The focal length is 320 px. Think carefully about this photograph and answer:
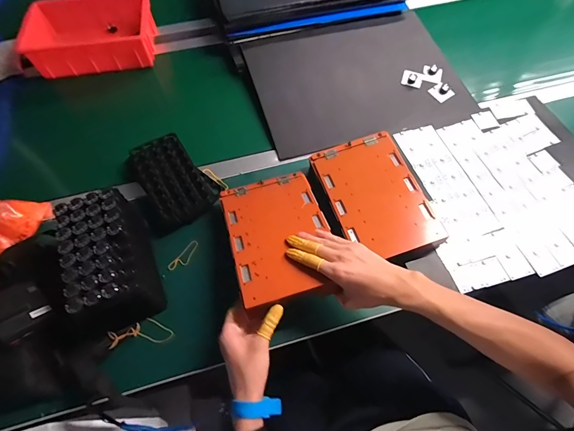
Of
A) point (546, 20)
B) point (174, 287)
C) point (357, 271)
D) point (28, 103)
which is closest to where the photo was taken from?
point (357, 271)

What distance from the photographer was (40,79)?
821mm

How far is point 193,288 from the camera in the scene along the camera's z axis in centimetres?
57.2

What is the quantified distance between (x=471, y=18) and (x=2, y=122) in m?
1.436

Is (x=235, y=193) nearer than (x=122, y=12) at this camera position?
Yes

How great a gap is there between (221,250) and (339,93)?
507 millimetres

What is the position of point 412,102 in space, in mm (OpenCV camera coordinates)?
(299, -269, 771)

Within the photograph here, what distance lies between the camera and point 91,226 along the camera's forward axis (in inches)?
19.54

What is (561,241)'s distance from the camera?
565mm

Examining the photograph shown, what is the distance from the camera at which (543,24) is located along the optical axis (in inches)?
40.76

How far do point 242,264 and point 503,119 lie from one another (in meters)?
0.651

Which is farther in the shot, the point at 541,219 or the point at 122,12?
the point at 122,12

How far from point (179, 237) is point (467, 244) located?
0.523m

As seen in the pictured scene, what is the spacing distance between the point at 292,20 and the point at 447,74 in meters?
0.407

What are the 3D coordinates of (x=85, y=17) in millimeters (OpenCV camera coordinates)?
(-525, -517, 854)

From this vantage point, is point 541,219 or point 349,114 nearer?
point 541,219

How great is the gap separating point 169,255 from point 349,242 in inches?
12.89

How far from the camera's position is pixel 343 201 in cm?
59.7

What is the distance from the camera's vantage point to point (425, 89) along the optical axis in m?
0.756

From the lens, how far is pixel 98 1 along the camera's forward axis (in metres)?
0.839

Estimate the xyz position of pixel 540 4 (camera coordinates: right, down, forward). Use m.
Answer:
(0.764, -0.638, 0.967)

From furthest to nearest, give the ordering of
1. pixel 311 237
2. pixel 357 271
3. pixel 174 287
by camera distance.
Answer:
pixel 174 287 > pixel 311 237 > pixel 357 271

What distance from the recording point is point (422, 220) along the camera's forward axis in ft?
1.834
